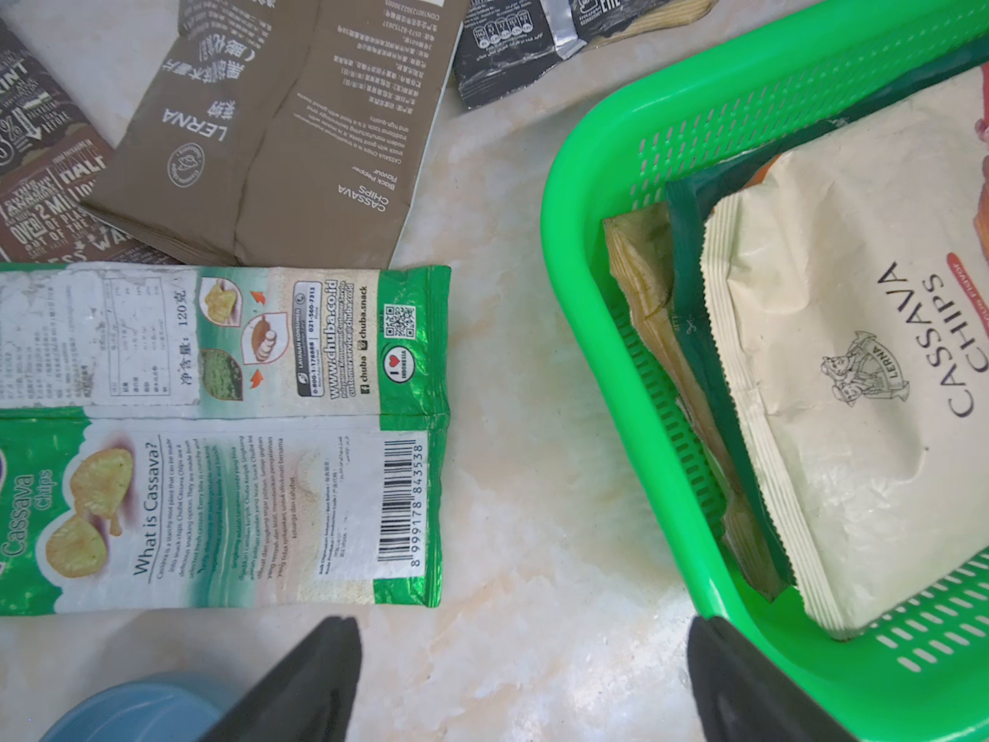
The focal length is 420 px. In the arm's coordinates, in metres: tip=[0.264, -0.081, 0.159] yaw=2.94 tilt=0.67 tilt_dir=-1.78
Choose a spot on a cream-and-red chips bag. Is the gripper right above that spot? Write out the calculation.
Cream-and-red chips bag: pixel (899, 397)
Going straight down, the gripper lands at: (508, 538)
Gap right in the picture ≈ 0.162 m
Gap up in the picture ≈ 0.063 m
Picture right, in the arm's axes = (cos(yaw), sin(yaw)) = (cos(2.94), sin(2.94)) = (-0.980, 0.200)
Picture up, in the arm's axes = (-sin(yaw), cos(yaw)) = (-0.200, -0.980)
Move = gap right * picture right + gap up * picture up = 0.162 * (-0.980, 0.200) + 0.063 * (-0.200, -0.980) = (-0.171, -0.029) m
New position = tip + move = (0.264, -0.081) + (-0.171, -0.029) = (0.093, -0.110) m
Length of the move = sqrt((-0.171)^2 + (-0.029)^2) = 0.173 m
Lined up (within 0.02 m)? 0.173 >= 0.02, so no
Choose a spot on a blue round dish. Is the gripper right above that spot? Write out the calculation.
Blue round dish: pixel (130, 712)
Going straight down, the gripper lands at: (508, 538)
Gap right in the picture ≈ -0.191 m
Gap up in the picture ≈ -0.076 m
Picture right, in the arm's axes = (cos(yaw), sin(yaw)) = (cos(2.94), sin(2.94)) = (-0.980, 0.200)
Picture up, in the arm's axes = (-sin(yaw), cos(yaw)) = (-0.200, -0.980)
Move = gap right * picture right + gap up * picture up = -0.191 * (-0.980, 0.200) + (-0.076) * (-0.200, -0.980) = (0.202, 0.036) m
New position = tip + move = (0.264, -0.081) + (0.202, 0.036) = (0.466, -0.045) m
Length of the move = sqrt(0.202^2 + 0.036^2) = 0.205 m
Lined up (within 0.02 m)? 0.205 >= 0.02, so no
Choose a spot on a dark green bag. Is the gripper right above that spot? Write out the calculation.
Dark green bag: pixel (690, 300)
Going straight down, the gripper lands at: (508, 538)
Gap right in the picture ≈ 0.090 m
Gap up in the picture ≈ 0.112 m
Picture right, in the arm's axes = (cos(yaw), sin(yaw)) = (cos(2.94), sin(2.94)) = (-0.980, 0.200)
Picture up, in the arm's axes = (-sin(yaw), cos(yaw)) = (-0.200, -0.980)
Move = gap right * picture right + gap up * picture up = 0.090 * (-0.980, 0.200) + 0.112 * (-0.200, -0.980) = (-0.111, -0.092) m
New position = tip + move = (0.264, -0.081) + (-0.111, -0.092) = (0.153, -0.173) m
Length of the move = sqrt((-0.111)^2 + (-0.092)^2) = 0.144 m
Lined up (within 0.02 m)? 0.144 >= 0.02, so no
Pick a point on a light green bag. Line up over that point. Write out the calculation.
Light green bag: pixel (173, 438)
Going straight down, the gripper lands at: (508, 538)
Gap right in the picture ≈ -0.183 m
Gap up in the picture ≈ 0.051 m
Picture right, in the arm's axes = (cos(yaw), sin(yaw)) = (cos(2.94), sin(2.94)) = (-0.980, 0.200)
Picture up, in the arm's axes = (-sin(yaw), cos(yaw)) = (-0.200, -0.980)
Move = gap right * picture right + gap up * picture up = -0.183 * (-0.980, 0.200) + 0.051 * (-0.200, -0.980) = (0.169, -0.087) m
New position = tip + move = (0.264, -0.081) + (0.169, -0.087) = (0.433, -0.168) m
Length of the move = sqrt(0.169^2 + (-0.087)^2) = 0.190 m
Lined up to begin with (within 0.02 m)? 0.190 >= 0.02, so no
